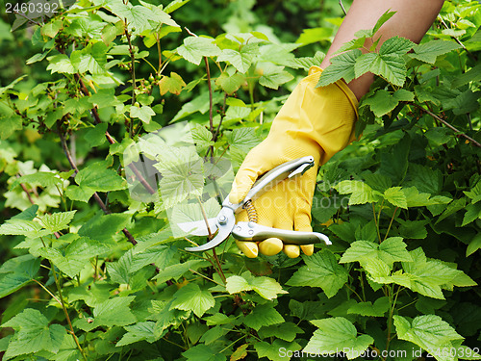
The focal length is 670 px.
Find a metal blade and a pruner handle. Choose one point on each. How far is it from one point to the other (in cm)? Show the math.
Metal blade: at (221, 230), depth ≈ 88.2 cm
Pruner handle: at (276, 233), depth ≈ 89.5 cm
Difference in the image plane ≈ 7.3 cm
Depth difference = 89.5 − 88.2 = 1.3 cm
Distance = √(difference in the image plane² + depth difference²) = √(7.3² + 1.3²) = 7.4 cm
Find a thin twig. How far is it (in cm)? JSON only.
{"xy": [94, 193], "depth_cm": 106.6}
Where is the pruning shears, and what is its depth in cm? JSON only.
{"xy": [252, 225], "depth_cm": 89.7}
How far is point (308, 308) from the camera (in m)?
0.909
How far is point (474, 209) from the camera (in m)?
0.875
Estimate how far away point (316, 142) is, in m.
1.000
